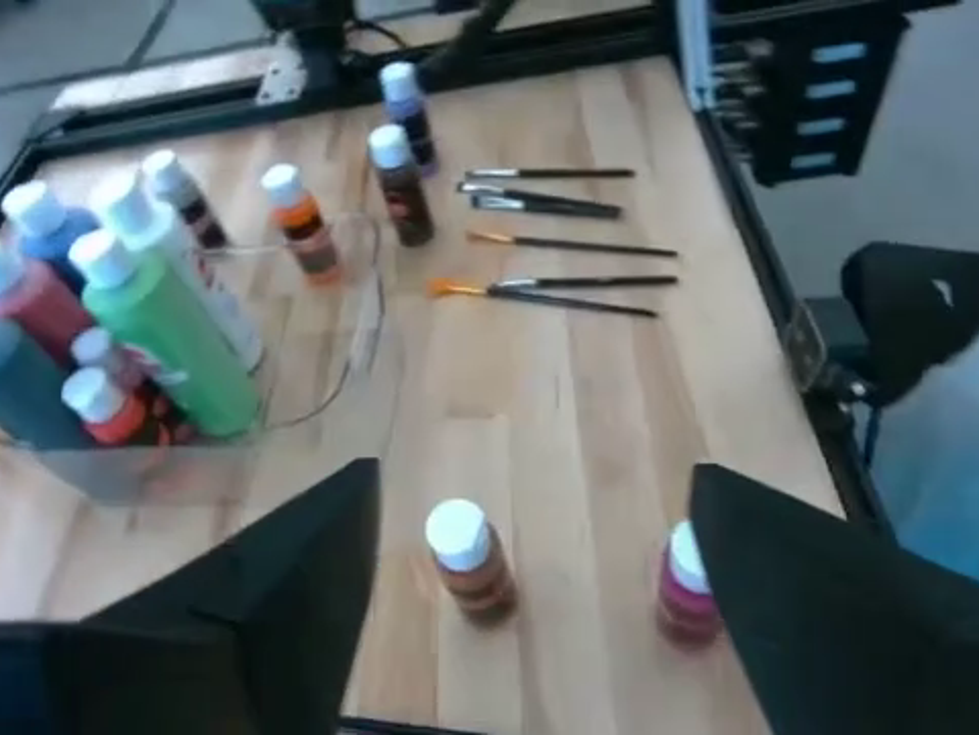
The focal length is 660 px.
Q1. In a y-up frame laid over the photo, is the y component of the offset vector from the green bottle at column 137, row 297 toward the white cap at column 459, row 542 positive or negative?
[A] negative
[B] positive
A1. A

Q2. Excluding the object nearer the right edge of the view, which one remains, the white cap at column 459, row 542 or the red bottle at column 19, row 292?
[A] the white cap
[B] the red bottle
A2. B

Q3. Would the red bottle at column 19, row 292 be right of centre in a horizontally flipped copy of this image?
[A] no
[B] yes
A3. B

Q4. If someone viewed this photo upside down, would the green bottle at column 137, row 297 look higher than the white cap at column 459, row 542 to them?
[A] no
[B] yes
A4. A

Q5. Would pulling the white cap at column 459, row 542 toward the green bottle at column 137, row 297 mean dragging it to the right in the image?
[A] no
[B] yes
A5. A

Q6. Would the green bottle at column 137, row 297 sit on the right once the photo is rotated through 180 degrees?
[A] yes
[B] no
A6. A

